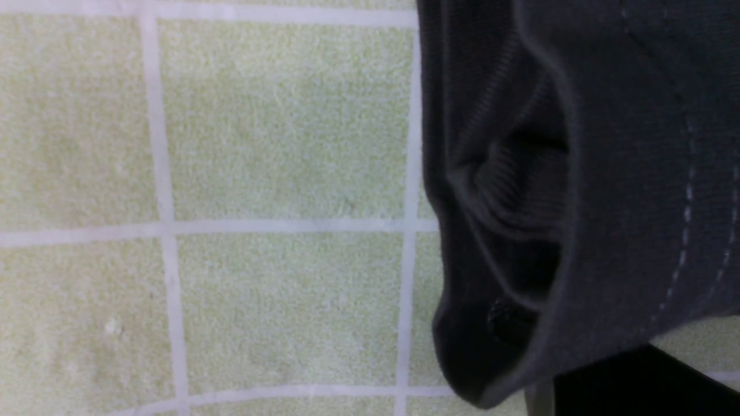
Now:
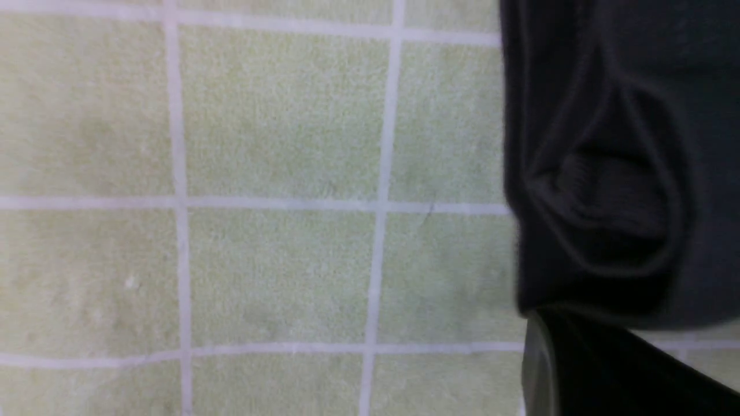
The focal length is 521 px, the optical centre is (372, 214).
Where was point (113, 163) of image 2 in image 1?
[83, 188]
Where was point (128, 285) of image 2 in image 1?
[109, 330]
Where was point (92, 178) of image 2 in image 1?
[59, 206]
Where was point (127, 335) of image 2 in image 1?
[112, 387]
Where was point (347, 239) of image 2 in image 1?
[367, 264]
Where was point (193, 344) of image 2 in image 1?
[191, 392]
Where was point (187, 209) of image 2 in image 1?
[175, 237]
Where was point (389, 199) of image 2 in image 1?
[419, 216]
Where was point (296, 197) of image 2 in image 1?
[306, 218]
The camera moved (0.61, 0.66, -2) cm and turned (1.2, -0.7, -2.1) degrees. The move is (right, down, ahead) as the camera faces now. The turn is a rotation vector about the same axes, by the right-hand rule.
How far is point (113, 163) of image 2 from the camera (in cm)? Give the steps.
In image 1: (83, 188)
Lens distortion: small
Without the rotation = (83, 188) rotated by (-1.2, 0.7, 2.1) degrees = (92, 189)
Parallax in y = 189 - 163 = 26 px
Pixels from centre = 189 - 214 = -25 px
Depth = (focal length * move down - pixels from centre * move ahead) / parallax = (521 * 0.66 - (-25) * (-2)) / 26 = (343.86 - 50) / 26 = 293.86 / 26 = 11.3 cm
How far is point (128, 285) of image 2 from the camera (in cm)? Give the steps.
In image 1: (109, 330)
Lens distortion: small
Without the rotation = (109, 330) rotated by (-1.2, 0.7, 2.1) degrees = (111, 331)
Parallax in y = 331 - 285 = 46 px
Pixels from centre = 331 - 214 = 117 px
Depth = (focal length * move down - pixels from centre * move ahead) / parallax = (521 * 0.66 - 117 * (-2)) / 46 = (343.86 - (-234)) / 46 = 577.86 / 46 = 12.6 cm
